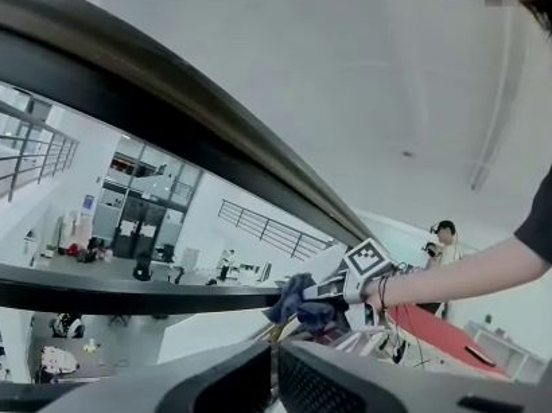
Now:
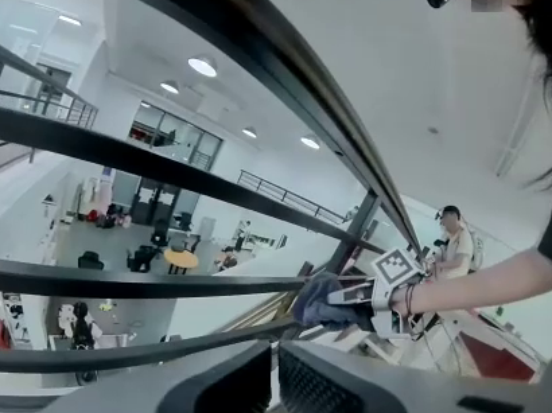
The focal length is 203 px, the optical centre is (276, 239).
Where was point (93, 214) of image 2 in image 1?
[74, 248]
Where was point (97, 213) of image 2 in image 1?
[78, 247]
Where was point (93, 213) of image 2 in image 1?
[74, 247]
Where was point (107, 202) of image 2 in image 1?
[87, 236]
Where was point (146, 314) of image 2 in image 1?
[130, 353]
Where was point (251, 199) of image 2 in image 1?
[230, 301]
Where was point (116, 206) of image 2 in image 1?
[97, 240]
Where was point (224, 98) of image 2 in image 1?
hidden
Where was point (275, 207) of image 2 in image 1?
[255, 299]
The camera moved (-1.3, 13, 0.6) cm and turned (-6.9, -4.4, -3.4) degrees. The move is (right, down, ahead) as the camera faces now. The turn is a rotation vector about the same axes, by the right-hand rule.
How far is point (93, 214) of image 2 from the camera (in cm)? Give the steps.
Match in image 1: (74, 248)
Lens distortion: too large to triangulate
Depth ≈ 618.1 cm
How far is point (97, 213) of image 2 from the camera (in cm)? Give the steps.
Match in image 1: (78, 247)
Lens distortion: too large to triangulate
Depth ≈ 626.8 cm
